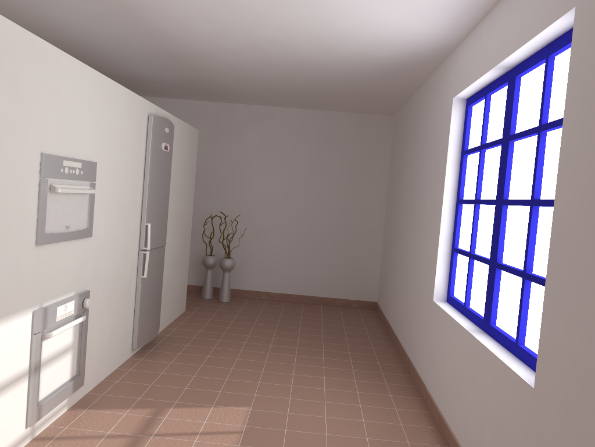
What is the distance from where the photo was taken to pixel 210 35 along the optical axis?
3829mm

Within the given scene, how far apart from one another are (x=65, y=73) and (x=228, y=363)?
2457mm

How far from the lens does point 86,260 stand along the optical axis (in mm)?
3123

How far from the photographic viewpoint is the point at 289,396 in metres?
3.54

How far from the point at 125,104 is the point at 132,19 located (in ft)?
2.04

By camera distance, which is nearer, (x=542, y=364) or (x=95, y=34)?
(x=542, y=364)

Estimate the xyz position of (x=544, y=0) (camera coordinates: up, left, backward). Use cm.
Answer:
(94, -104, -218)

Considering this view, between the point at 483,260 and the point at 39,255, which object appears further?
the point at 483,260

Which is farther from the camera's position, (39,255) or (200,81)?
(200,81)

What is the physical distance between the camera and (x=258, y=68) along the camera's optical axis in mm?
4694

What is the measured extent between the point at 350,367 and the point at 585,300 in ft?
9.23

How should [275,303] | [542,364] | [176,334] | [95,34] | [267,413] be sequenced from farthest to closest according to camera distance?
1. [275,303]
2. [176,334]
3. [95,34]
4. [267,413]
5. [542,364]

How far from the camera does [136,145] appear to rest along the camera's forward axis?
12.4ft

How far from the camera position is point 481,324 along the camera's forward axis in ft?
9.49

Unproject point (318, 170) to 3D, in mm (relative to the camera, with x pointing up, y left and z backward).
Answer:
(686, -274, -6650)

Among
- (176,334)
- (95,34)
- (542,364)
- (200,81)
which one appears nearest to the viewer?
(542,364)

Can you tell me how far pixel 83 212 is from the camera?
118 inches

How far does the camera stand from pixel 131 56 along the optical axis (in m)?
4.66

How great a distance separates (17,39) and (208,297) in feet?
14.9

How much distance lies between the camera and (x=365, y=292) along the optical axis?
22.0 feet

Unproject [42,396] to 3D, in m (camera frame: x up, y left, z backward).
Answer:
(-0.90, 1.34, -2.70)

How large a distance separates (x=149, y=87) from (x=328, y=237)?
9.35 feet

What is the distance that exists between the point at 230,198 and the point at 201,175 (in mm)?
479
